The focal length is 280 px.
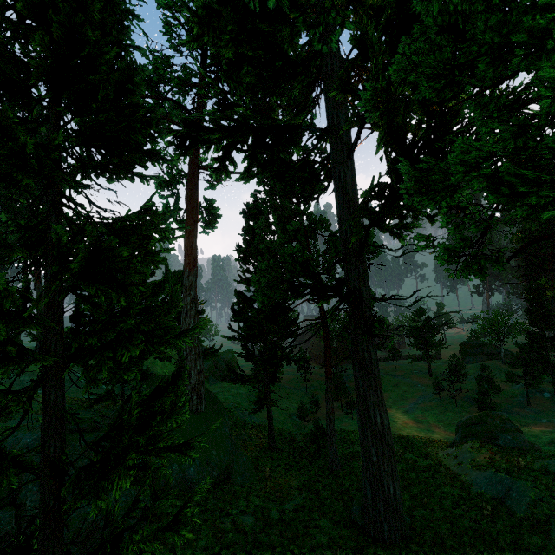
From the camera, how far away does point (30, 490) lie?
10039mm

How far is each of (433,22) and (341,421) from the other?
4240 centimetres

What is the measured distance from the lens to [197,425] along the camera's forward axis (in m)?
20.7

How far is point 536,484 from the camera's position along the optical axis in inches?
602

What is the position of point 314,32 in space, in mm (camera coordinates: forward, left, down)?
(6105, -811, -5390)

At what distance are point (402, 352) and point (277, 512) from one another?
2698 inches

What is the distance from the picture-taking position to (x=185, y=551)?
36.2 feet

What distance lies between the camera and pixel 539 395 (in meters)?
41.0

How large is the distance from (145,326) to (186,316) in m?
19.5

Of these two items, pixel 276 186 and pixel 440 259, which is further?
pixel 276 186

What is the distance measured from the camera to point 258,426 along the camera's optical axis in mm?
33000

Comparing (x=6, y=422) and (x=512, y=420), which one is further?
(x=512, y=420)

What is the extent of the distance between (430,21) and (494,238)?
94.7 metres

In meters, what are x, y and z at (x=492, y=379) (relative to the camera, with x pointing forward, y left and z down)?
(38.16, -29.51, 14.01)

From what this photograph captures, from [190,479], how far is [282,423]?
22.3m

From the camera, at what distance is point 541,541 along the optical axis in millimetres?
12445

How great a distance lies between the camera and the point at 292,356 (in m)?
25.8

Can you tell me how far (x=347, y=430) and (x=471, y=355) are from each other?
132 feet

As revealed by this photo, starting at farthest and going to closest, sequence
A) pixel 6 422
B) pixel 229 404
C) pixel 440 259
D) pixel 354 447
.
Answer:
pixel 229 404 > pixel 354 447 > pixel 6 422 > pixel 440 259

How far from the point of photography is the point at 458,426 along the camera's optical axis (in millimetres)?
26688

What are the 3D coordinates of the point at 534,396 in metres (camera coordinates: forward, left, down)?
(40.94, -37.93, 17.59)

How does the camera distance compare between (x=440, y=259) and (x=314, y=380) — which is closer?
(x=440, y=259)

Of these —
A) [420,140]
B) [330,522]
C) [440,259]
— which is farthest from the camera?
[330,522]
